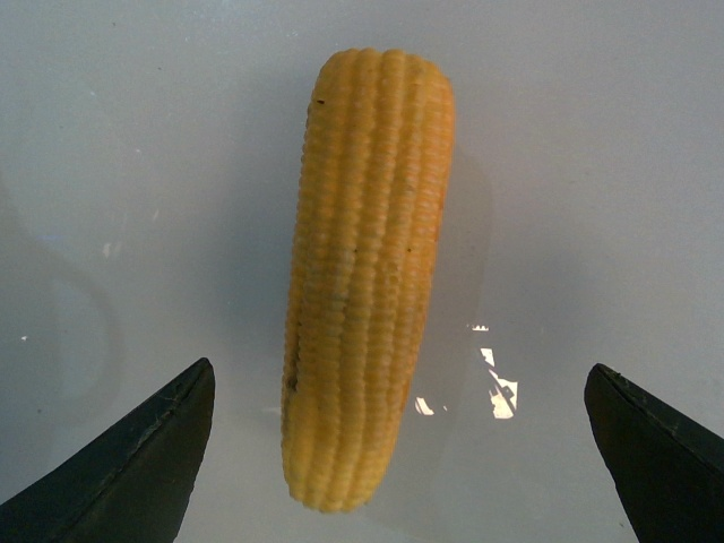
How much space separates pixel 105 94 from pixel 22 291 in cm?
9.9

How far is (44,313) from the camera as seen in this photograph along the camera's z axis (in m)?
0.206

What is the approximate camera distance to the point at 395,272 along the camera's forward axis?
13.1cm

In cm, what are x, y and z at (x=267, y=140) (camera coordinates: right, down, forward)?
(-3.8, -5.5, 18.2)

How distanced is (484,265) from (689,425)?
0.103m

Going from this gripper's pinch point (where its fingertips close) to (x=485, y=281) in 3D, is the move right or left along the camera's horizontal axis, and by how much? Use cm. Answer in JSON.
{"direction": "right", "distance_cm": 4.1}

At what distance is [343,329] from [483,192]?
0.081 m

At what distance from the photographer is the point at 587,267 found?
0.174 metres

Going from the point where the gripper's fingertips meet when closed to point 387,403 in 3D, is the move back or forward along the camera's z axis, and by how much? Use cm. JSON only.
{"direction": "forward", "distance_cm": 4.0}

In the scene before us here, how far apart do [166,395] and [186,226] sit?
0.124 metres

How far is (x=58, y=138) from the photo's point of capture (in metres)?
0.194

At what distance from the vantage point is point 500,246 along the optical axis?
0.176 m

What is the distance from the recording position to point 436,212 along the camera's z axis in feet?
0.445

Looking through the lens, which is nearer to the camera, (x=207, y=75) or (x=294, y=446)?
(x=294, y=446)

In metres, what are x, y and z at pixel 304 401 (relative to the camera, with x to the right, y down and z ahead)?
(-0.018, 0.039, 0.142)

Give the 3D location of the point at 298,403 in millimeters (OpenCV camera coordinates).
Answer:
(-20, 40, 143)

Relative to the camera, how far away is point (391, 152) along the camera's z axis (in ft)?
0.418

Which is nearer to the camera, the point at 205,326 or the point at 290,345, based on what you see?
the point at 290,345

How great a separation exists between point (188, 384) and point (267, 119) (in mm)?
124

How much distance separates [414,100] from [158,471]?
0.109m

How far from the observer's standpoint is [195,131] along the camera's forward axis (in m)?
0.187

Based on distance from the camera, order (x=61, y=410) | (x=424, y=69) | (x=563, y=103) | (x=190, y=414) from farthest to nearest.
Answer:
(x=61, y=410) → (x=563, y=103) → (x=424, y=69) → (x=190, y=414)

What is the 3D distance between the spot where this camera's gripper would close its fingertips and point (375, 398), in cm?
4.1

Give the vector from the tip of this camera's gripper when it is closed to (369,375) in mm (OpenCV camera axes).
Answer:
(-6, 7, 36)

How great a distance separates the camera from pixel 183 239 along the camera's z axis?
19.5cm

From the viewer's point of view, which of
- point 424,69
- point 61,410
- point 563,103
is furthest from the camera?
point 61,410

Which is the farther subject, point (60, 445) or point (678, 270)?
point (60, 445)
